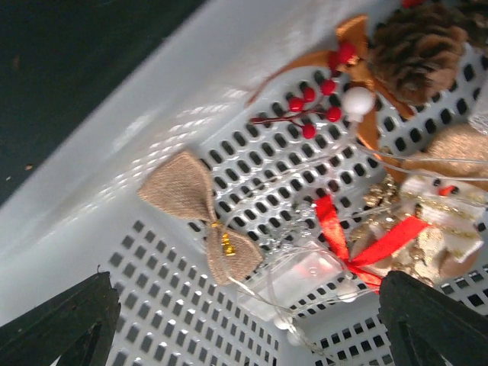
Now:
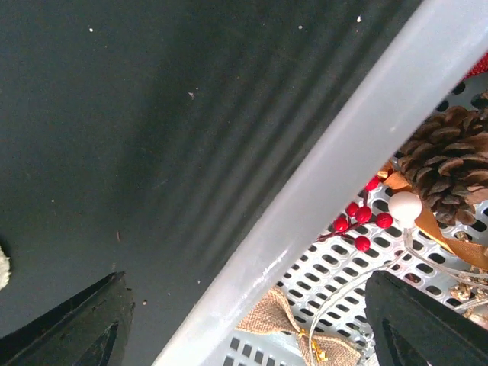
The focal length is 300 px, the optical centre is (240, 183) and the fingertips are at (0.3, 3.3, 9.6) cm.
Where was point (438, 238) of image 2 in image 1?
[370, 145]
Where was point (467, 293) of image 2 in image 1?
[376, 200]
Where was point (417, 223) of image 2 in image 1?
[360, 125]
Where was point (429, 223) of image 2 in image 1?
[369, 129]
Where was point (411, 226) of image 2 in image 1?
[359, 120]
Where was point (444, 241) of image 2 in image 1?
[375, 149]
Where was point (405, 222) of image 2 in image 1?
[355, 114]
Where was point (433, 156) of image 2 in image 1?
[413, 35]
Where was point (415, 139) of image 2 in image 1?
[397, 21]
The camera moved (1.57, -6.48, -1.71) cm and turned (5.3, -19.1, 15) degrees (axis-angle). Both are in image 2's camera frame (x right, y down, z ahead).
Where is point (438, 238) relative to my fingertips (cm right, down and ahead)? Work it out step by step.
Same point in image 1: (370, 145)
Lens distortion: small
Corrected for the turn = (370, 145) rotated by (-5.3, 19.1, -15) degrees = (495, 113)
Disparity in y = 113 - 238 = -125 px
Pixels from centre = 113 - 183 = -70 px
Depth = (focal length * move down - pixels from centre * move ahead) / disparity = (300 * (-6.48) - (-70) * (-1.71)) / (-125) = (-1944 - 119.7) / (-125) = -2063.7 / (-125) = 16.5 cm
Right of the camera = (x - centre x) * depth / focal length = (438 - 240) * 16.5 / 300 = 10.9 cm
Down from the camera = (y - centre y) * depth / focal length = (238 - 183) * 16.5 / 300 = 3.0 cm
Offset = (right, down, depth) - fingertips = (10.9, 3.0, 16.5) - (0.3, 3.3, 9.6) = (10.6, -0.3, 6.9) cm
Between the fingers? no
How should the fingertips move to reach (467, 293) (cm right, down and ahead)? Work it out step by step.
Same point in image 1: (376, 200)
Lens distortion: small
Corrected for the turn = (376, 200) rotated by (-5.3, 19.1, -15) degrees = (528, 175)
Disparity in y = 175 - 293 = -118 px
Pixels from centre = 175 - 183 = -8 px
Depth = (focal length * move down - pixels from centre * move ahead) / disparity = (300 * (-6.48) - (-8) * (-1.71)) / (-118) = (-1944 - 13.68) / (-118) = -1957.68 / (-118) = 16.6 cm
Right of the camera: about 12.8 cm
Down from the camera: about 6.2 cm
Offset = (right, down, depth) - fingertips = (12.8, 6.2, 16.6) - (0.3, 3.3, 9.6) = (12.5, 2.9, 7.0) cm
Between the fingers? no
